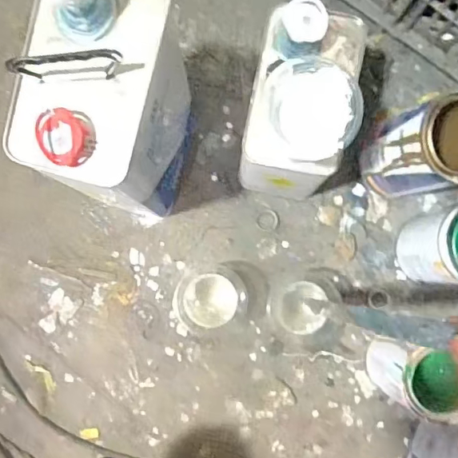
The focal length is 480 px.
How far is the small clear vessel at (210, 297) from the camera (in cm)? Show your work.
Endpoints: (172, 301), (247, 301)
Actual size ≈ 10.3 cm
Apparent size = 247 - 172 = 75 px
Depth = focal length * actual size / apparent size = 480 * 10.3 / 75 = 65.9 cm
